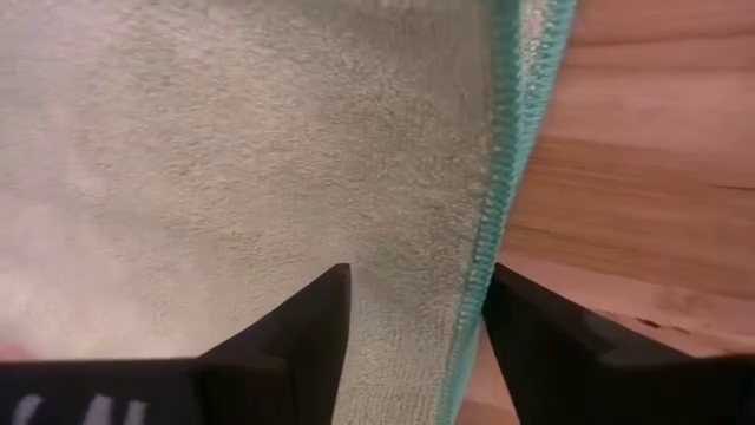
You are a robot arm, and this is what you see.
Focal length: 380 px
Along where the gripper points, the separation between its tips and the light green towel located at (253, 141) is 0.015 metres.
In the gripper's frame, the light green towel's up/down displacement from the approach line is 0.036 metres up.
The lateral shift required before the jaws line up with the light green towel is 0.049 metres to the left.
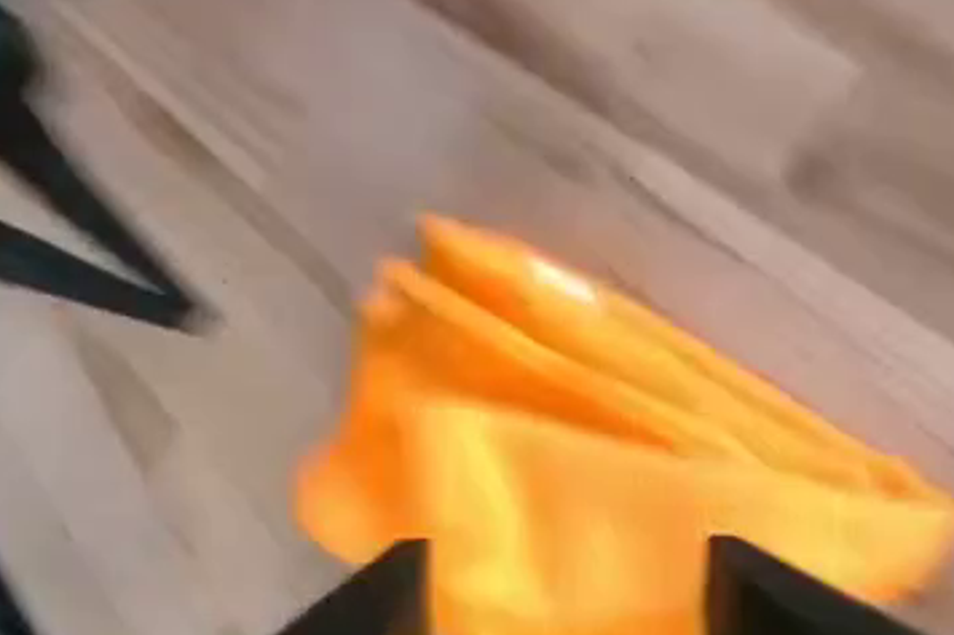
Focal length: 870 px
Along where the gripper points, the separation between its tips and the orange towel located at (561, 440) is 0.101 metres.
